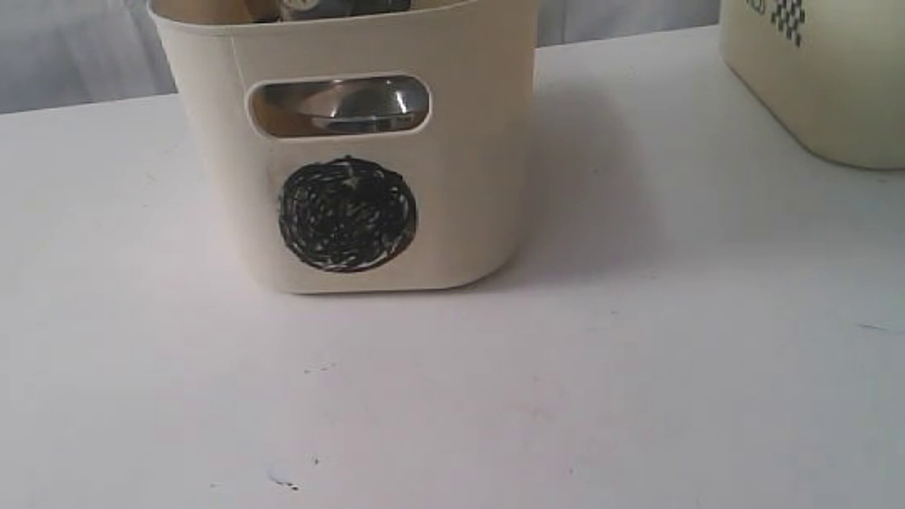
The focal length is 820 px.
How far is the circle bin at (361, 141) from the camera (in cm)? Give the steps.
Real size ≈ 15.4 cm
Edges: (199, 146), (526, 146)
Apparent size = 526 − 199 = 327 px
Depth = focal length × real size ÷ apparent size = 820 × 15.4 ÷ 327 = 38.6 cm
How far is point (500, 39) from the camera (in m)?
0.338
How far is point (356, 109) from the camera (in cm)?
37.6
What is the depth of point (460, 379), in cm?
37.0
